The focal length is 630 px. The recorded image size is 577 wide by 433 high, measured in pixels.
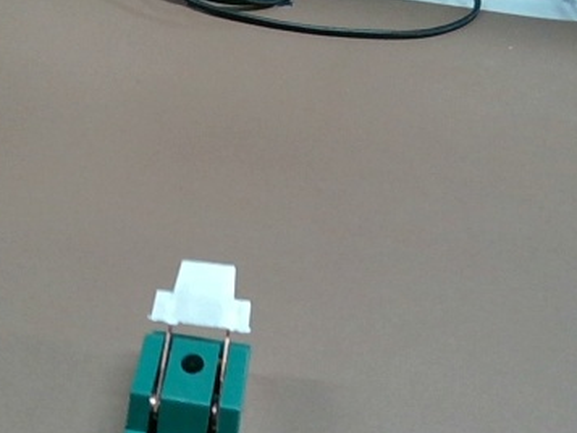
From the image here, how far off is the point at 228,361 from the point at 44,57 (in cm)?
31.1

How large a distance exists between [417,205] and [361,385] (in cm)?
13.2

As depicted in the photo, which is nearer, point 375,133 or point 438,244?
point 438,244

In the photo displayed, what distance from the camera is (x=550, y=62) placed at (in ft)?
1.725

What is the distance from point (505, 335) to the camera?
0.321 m

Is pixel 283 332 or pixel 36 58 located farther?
pixel 36 58

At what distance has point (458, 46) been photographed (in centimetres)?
52.6

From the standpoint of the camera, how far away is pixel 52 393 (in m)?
0.260

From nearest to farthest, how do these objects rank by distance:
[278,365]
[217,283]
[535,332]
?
1. [217,283]
2. [278,365]
3. [535,332]

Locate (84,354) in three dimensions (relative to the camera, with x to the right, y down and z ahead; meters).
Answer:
(-0.094, 0.064, 0.276)

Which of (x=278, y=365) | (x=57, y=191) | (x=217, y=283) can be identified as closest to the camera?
(x=217, y=283)

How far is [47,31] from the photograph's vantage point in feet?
1.536

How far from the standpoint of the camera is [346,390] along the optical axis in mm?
284

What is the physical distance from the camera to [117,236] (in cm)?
33.1

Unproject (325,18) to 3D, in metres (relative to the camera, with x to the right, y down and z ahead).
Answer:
(0.028, -0.161, 0.532)

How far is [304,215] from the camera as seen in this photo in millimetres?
363

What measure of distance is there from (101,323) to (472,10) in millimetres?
428

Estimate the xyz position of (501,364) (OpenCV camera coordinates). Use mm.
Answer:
(101, 71, 308)

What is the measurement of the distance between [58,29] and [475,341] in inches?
14.60

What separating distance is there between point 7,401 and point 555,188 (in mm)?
340

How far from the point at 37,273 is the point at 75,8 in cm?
27.7

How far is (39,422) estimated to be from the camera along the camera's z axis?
249 mm

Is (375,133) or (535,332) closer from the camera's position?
(535,332)
